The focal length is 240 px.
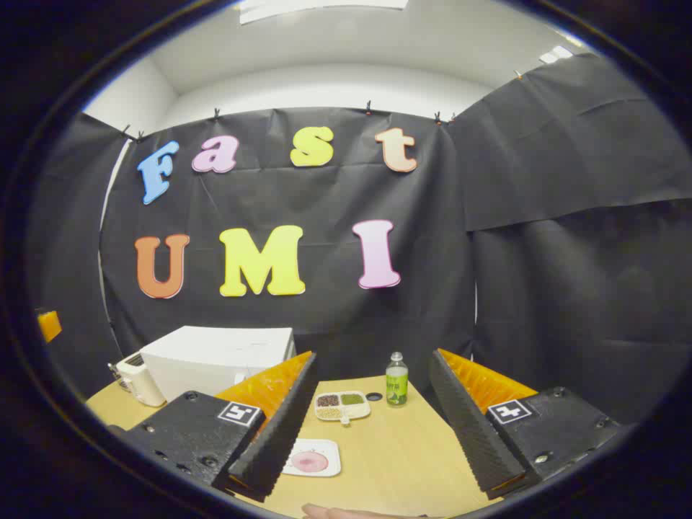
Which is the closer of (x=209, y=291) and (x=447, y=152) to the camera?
(x=209, y=291)

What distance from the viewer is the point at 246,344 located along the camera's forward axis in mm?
549

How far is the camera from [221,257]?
2.690 ft

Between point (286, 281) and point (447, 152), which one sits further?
point (447, 152)

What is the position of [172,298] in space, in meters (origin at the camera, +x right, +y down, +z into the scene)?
(-0.727, 0.174, 0.747)

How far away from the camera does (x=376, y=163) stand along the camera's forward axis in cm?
91.9

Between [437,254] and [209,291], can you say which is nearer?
[209,291]

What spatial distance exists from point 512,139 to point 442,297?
2.687 ft

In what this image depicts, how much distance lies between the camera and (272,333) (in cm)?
65.4

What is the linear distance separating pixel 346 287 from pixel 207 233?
61.6cm

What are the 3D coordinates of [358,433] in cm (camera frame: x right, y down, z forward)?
(2.1, 49.9, 42.4)

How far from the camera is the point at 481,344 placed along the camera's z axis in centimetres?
84.5

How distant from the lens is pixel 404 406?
532 millimetres

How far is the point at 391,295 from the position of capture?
901 mm

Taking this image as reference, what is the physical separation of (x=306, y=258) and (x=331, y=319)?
282mm

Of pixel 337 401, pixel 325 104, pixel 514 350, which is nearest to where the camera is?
pixel 337 401

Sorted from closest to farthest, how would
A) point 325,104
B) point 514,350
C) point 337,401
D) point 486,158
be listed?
1. point 337,401
2. point 514,350
3. point 486,158
4. point 325,104

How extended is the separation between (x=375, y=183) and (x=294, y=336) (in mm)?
770

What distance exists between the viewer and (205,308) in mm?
784

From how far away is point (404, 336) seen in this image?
0.910m

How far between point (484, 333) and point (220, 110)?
1.775 metres

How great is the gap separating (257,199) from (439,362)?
3.015 feet

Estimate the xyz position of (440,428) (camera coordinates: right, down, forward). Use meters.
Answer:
(0.231, 0.491, 0.398)
